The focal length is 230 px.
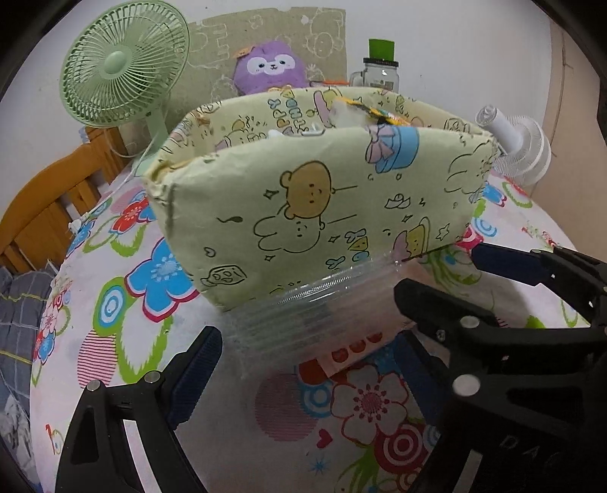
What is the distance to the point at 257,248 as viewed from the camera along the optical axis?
0.317 ft

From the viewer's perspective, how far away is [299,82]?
1.087 feet

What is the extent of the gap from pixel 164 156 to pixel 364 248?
0.113m

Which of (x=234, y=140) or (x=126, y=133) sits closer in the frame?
(x=234, y=140)

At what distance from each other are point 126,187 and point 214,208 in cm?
36.7

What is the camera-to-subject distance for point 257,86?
0.319 metres

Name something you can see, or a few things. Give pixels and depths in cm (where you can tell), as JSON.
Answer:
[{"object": "pale green cartoon-print fabric box", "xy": [323, 205], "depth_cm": 9.1}, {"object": "wooden chair", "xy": [42, 212]}]

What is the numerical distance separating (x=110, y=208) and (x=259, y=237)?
1.089ft

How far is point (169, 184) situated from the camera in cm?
6.3

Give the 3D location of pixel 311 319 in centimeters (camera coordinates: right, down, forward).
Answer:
(0.3, 3.2, 13.3)

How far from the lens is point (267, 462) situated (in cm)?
8.4

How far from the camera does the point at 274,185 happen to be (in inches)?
3.03

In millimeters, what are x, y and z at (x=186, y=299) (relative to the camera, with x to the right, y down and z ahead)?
(-85, 25, 150)

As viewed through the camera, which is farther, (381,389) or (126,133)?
(126,133)

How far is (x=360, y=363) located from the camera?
11.7 centimetres

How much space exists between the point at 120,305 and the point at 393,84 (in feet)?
1.779

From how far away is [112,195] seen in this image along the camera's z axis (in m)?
0.285

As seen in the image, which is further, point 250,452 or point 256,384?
point 256,384
